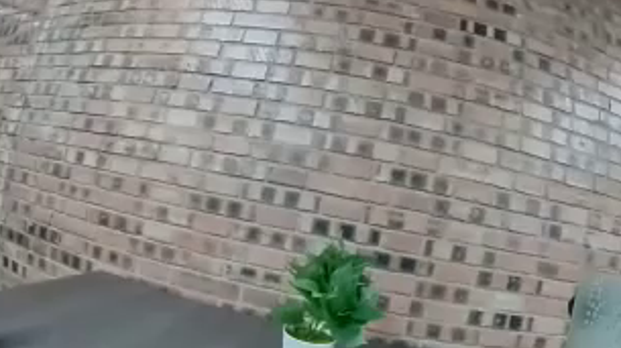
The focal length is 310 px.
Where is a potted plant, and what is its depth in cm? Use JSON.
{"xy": [330, 312], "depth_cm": 52.3}
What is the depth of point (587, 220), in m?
0.851
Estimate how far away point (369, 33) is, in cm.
87.5
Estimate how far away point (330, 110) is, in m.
0.868
